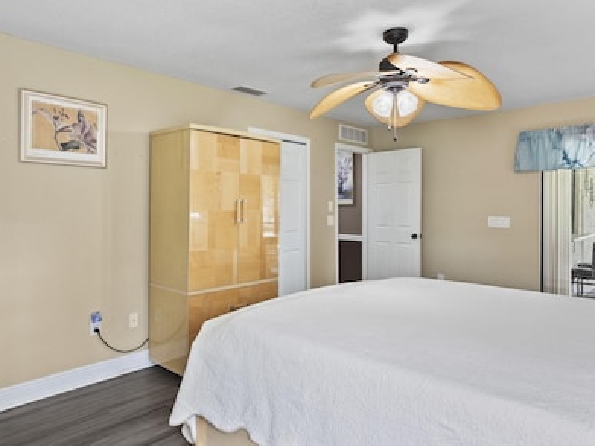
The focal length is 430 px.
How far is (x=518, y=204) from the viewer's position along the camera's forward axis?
464 centimetres

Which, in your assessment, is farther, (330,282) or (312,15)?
(330,282)

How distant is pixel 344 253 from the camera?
6120 mm

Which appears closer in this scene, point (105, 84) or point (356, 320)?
point (356, 320)

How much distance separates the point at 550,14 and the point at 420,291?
1761 mm

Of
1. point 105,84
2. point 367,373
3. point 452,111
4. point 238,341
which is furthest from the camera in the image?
point 452,111

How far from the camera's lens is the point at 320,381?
1.70m

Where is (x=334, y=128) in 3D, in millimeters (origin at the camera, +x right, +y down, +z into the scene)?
(410, -1115, 5147)

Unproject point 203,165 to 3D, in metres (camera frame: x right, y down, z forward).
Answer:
(-0.70, -0.42, 3.11)

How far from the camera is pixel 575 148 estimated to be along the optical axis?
13.9ft

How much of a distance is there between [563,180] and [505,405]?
385 centimetres

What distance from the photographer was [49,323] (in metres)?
2.82

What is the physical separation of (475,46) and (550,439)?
2.43 m

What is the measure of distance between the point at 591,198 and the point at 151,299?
4.33m

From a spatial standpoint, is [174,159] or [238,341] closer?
[238,341]

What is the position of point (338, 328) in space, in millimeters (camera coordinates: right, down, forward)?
(179, 478, 2029)

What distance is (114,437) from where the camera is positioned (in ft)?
7.77

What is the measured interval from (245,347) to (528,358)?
1124 mm

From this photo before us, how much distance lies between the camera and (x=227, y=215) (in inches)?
130

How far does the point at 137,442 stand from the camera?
7.65 feet

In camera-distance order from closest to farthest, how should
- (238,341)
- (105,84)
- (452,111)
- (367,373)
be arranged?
(367,373), (238,341), (105,84), (452,111)

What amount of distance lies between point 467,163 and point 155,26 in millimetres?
3662

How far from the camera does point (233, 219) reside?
3.34 metres
